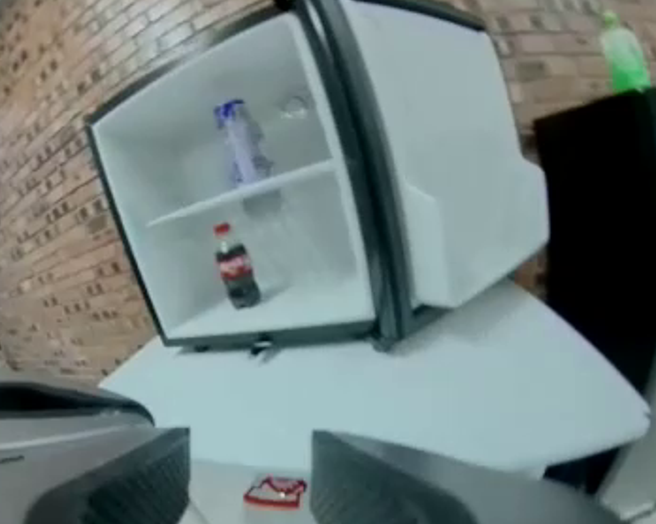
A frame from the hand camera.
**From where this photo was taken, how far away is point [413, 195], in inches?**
12.8 inches

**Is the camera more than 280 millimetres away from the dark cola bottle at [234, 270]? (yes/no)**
yes

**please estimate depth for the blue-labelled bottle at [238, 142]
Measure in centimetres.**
40.8 centimetres

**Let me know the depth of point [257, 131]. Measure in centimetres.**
55.1 centimetres

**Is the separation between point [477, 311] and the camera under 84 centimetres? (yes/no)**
yes

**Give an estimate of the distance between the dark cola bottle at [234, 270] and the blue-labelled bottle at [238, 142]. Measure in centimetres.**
21.4 centimetres

